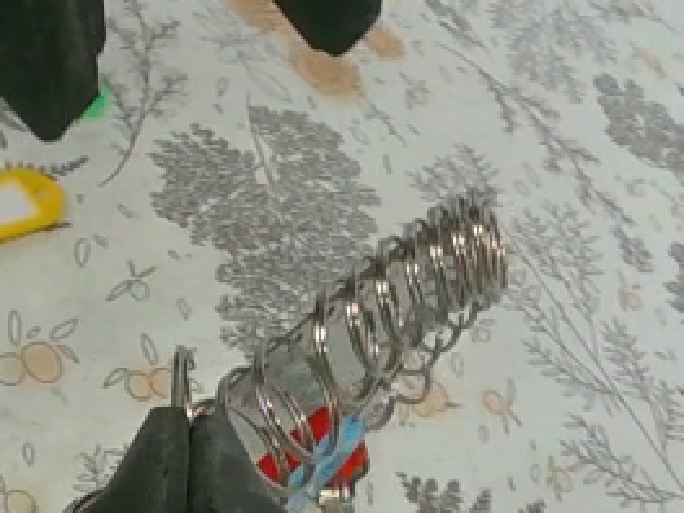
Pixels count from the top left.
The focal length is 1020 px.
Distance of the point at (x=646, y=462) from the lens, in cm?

37.2 centimetres.

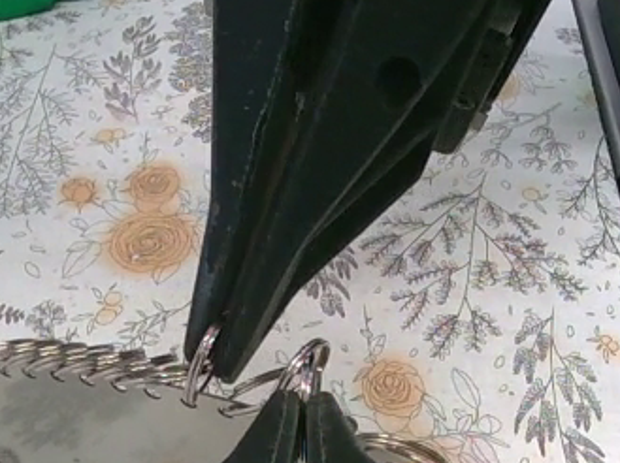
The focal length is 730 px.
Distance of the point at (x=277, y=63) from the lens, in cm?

13.7 centimetres.

